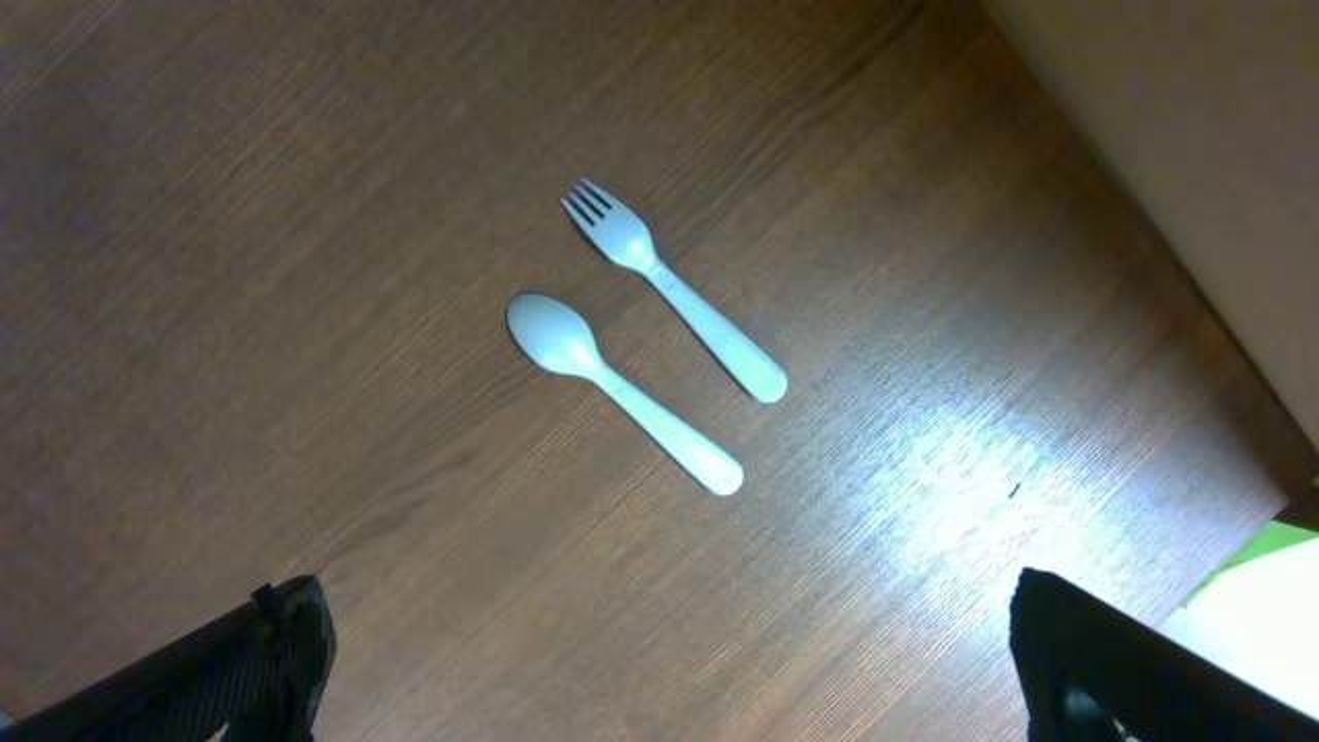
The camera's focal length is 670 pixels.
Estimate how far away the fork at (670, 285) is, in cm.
36.4
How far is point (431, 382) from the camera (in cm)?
35.7
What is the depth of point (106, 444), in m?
0.341
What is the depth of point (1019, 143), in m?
0.381
